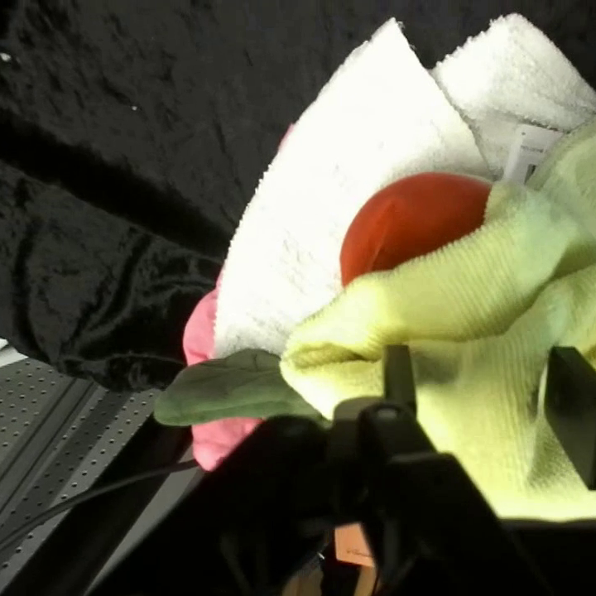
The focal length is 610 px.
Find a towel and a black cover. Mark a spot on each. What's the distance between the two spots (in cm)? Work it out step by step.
Towel: pixel (396, 122), depth ≈ 25.7 cm
Black cover: pixel (64, 125), depth ≈ 33.3 cm
Offset across the image ≈ 17.9 cm
Depth offset = 33.3 − 25.7 = 7.6 cm
Straight-line distance = √(offset across the image² + depth offset²) = √(17.9² + 7.6²) = 19.4 cm
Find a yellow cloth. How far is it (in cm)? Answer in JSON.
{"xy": [521, 290], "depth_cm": 18.1}
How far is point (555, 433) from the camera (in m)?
0.164
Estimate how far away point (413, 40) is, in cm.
26.1
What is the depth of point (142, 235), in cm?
35.6
